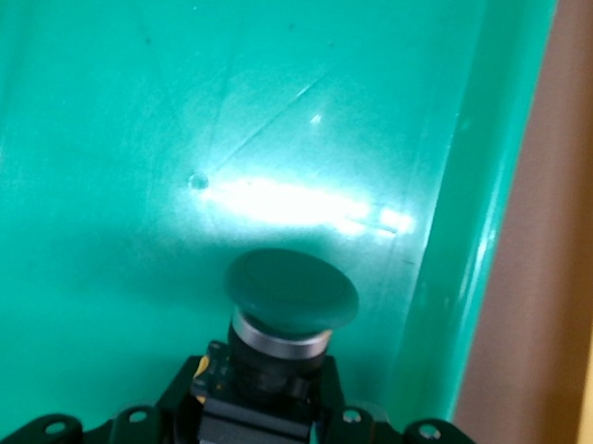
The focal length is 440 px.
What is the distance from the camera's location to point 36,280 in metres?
0.197

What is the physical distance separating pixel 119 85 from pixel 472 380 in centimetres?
20.8

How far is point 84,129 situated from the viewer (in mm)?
199

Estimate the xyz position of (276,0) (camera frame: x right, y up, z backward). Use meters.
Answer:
(-0.009, 0.102, -0.202)

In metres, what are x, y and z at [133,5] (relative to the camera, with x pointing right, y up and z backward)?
(-0.075, 0.099, -0.200)

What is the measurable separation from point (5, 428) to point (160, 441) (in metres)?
0.136

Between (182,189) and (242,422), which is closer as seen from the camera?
(242,422)

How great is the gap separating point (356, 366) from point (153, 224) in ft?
0.364

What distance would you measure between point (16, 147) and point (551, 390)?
0.266m

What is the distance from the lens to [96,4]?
20.0 cm

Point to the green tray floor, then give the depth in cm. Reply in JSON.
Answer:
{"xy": [151, 117], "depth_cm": 19.9}

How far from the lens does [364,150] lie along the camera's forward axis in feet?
0.660

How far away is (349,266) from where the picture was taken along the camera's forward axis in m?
0.200

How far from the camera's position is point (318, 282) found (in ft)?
0.465

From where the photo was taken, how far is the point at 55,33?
199mm

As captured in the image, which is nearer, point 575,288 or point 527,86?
point 527,86

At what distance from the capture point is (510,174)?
18.0cm
